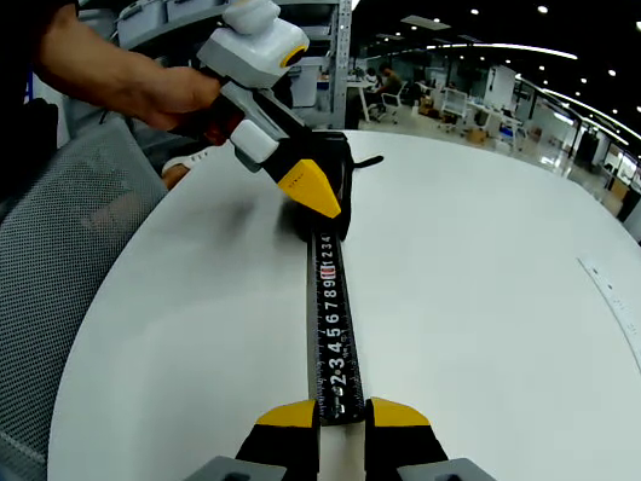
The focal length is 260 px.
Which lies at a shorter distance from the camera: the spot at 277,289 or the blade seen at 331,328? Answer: blade seen at 331,328
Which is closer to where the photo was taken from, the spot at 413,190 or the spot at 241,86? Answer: spot at 241,86
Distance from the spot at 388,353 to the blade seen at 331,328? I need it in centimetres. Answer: 4.2
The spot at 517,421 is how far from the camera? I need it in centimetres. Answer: 9.4
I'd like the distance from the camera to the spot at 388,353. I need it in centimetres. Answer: 14.4
